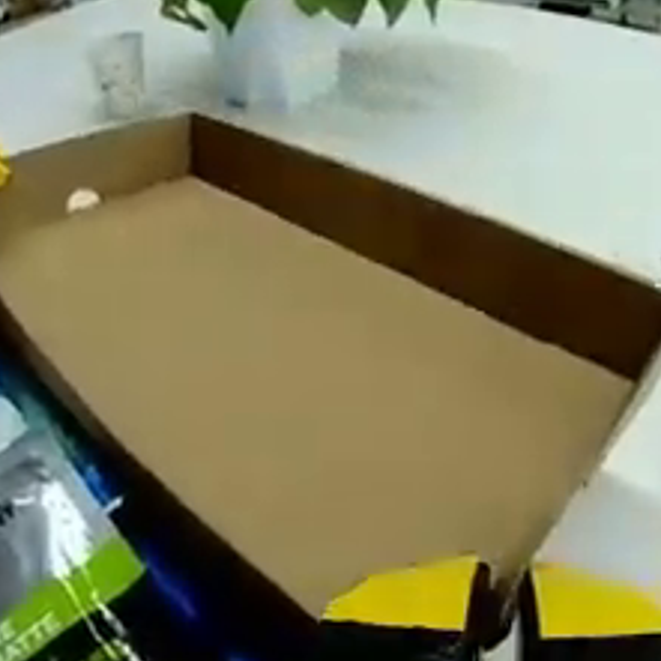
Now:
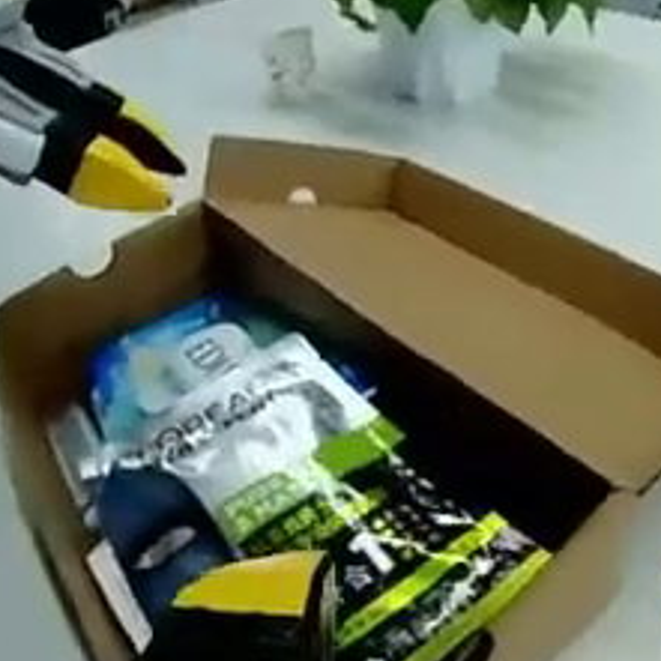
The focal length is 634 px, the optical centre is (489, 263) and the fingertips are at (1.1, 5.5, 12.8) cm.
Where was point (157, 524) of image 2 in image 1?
out of view
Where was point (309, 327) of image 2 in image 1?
[60, 410]
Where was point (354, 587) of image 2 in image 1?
out of view
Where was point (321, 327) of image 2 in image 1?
[69, 412]
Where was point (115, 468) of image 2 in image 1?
out of view
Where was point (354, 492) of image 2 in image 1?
[118, 625]
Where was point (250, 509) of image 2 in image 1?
out of view
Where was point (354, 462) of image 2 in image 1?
[118, 585]
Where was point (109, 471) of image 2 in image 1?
out of view
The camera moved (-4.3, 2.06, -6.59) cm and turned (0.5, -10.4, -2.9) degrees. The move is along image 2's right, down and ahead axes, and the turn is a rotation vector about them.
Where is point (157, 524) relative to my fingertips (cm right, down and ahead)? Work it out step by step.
Same point in image 1: out of view, so can't triangulate
Depth ≈ 18.9 cm
Right of the camera ≈ -11.8 cm
Down from the camera ≈ 9.3 cm
From the fingertips = (right, down, depth) - fingertips = (-11.8, 9.3, 18.9) - (1.1, 5.5, 12.8) = (-12.9, 3.8, 6.1) cm
Between the fingers? no
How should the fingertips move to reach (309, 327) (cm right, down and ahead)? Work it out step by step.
Same point in image 1: (60, 410)
Lens distortion: too large to triangulate
Depth ≈ 29.3 cm
Right of the camera ≈ -8.6 cm
Down from the camera ≈ 3.0 cm
From the fingertips = (right, down, depth) - fingertips = (-8.6, 3.0, 29.3) - (1.1, 5.5, 12.8) = (-9.7, -2.5, 16.5) cm
Between the fingers? no
